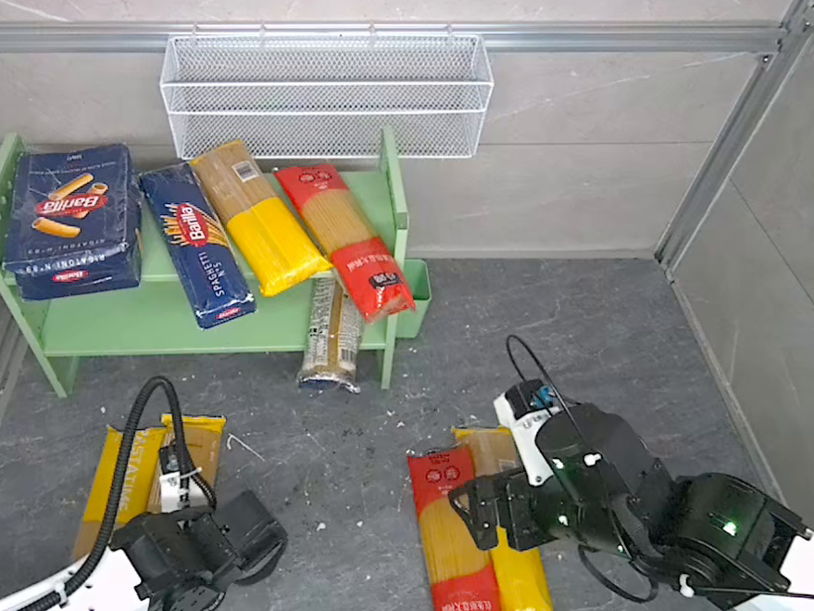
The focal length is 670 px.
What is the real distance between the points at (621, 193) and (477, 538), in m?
0.775
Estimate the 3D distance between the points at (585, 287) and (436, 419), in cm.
39.6
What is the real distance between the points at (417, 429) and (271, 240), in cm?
37.7
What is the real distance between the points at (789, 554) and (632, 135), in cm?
78.7
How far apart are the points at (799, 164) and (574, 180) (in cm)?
30.9
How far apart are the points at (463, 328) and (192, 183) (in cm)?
51.2
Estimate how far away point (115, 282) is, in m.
0.800
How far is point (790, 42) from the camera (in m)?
0.923
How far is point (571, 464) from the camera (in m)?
0.517
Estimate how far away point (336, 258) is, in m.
0.810
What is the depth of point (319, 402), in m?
1.041
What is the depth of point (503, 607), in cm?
81.8
